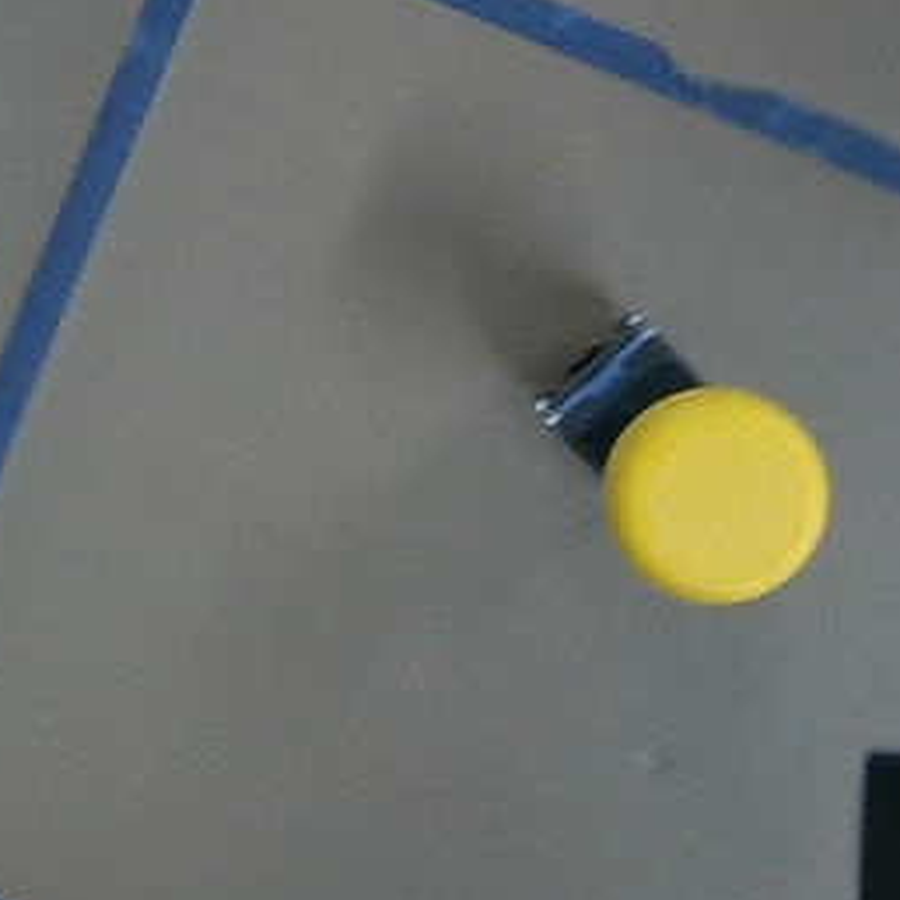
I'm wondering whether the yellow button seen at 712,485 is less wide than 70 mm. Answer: yep
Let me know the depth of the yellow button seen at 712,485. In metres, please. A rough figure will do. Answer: 0.28
